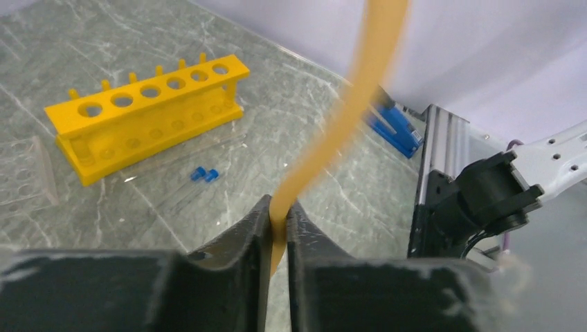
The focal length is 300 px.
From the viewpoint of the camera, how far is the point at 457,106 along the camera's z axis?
0.628 m

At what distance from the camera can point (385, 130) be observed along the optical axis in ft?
1.764

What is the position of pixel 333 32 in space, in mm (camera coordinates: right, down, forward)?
(82, -274, 604)

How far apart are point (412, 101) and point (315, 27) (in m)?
0.262

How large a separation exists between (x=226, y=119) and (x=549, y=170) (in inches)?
16.09

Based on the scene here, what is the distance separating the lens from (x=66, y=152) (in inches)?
13.95

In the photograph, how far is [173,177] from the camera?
38.6 centimetres

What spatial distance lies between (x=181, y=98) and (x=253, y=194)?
152mm

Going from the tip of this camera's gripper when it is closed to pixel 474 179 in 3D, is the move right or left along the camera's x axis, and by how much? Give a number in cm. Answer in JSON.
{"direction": "right", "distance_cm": 22.9}

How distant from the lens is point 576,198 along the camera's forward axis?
60.0cm

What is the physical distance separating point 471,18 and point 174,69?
0.507 m

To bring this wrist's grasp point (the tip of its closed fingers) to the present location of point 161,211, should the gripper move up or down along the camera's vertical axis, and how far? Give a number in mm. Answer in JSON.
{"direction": "down", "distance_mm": 35}

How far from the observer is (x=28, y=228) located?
1.016 feet

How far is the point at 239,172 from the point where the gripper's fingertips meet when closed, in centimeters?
27.8

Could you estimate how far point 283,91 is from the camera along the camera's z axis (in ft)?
1.762

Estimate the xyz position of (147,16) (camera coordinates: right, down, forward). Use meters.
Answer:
(-0.269, -0.280, 0.548)

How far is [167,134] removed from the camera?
0.404 meters

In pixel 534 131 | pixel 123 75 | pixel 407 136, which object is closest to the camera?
pixel 123 75

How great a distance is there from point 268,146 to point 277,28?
0.324 metres

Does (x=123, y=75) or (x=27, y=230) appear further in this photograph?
(x=123, y=75)

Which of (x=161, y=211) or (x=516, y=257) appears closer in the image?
(x=161, y=211)

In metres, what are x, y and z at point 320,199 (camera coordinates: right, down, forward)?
(0.040, 0.046, 0.431)

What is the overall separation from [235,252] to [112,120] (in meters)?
0.294

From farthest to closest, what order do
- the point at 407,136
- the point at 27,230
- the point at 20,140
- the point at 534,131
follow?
the point at 534,131 → the point at 407,136 → the point at 20,140 → the point at 27,230

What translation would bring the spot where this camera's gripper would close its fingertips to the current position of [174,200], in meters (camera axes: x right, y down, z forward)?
(-0.141, 0.023, 0.221)

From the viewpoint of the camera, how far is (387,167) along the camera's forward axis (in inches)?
19.86

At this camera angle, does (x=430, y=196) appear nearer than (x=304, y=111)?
Yes
